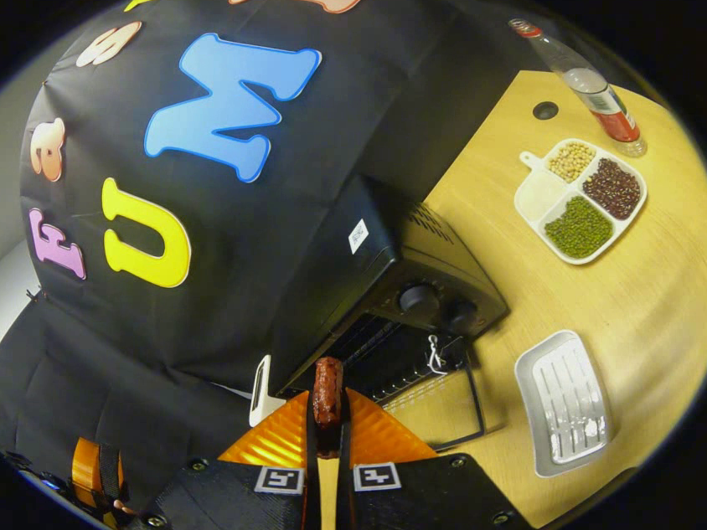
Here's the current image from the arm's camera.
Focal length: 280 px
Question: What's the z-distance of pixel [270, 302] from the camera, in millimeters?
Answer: 671 millimeters, roughly.

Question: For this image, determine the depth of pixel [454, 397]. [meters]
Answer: About 0.293 meters from the camera.

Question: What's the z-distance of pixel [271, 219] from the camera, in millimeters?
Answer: Looks like 539 millimeters.

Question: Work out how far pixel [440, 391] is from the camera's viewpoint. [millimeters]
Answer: Approximately 321 millimeters.

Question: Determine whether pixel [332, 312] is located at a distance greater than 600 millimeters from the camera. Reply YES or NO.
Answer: NO

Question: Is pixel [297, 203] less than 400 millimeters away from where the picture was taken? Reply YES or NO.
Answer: NO

